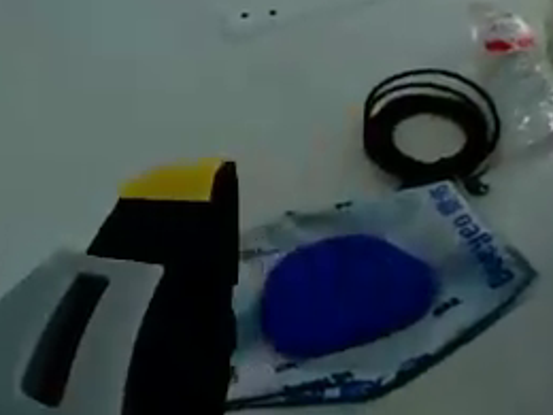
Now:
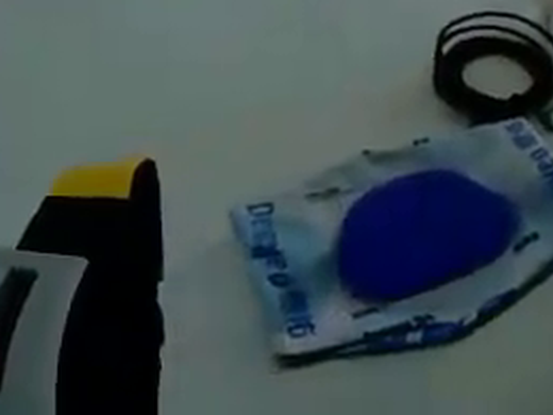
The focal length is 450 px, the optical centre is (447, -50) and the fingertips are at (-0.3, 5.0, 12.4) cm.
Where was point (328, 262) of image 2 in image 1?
[252, 318]
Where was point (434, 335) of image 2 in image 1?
[352, 392]
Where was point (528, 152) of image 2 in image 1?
[452, 218]
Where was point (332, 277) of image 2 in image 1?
[255, 332]
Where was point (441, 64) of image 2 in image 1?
[370, 125]
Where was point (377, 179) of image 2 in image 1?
[301, 240]
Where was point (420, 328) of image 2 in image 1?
[337, 385]
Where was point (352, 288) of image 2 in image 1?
[274, 343]
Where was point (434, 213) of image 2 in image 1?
[355, 277]
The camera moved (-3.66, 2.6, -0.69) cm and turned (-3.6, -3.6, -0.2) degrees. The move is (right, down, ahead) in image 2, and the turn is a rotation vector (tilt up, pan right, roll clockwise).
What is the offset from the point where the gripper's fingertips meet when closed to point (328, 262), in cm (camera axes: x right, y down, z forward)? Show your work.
Same point in image 1: (252, 318)
Lens distortion: too large to triangulate
Depth ≈ 21.6 cm
Right of the camera ≈ -7.2 cm
Down from the camera ≈ 18.8 cm
Offset = (right, down, depth) − fingertips = (-7.2, 18.8, 21.6) − (-0.3, 5.0, 12.4) = (-6.9, 13.8, 9.2) cm
Would the fingertips close on that exact spot? no
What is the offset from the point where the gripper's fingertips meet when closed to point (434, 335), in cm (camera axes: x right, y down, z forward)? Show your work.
Same point in image 1: (352, 392)
Lens distortion: too large to triangulate
Depth ≈ 18.1 cm
Right of the camera ≈ -0.7 cm
Down from the camera ≈ 21.3 cm
Offset = (right, down, depth) − fingertips = (-0.7, 21.3, 18.1) − (-0.3, 5.0, 12.4) = (-0.4, 16.3, 5.7) cm
Would the fingertips close on that exact spot? no
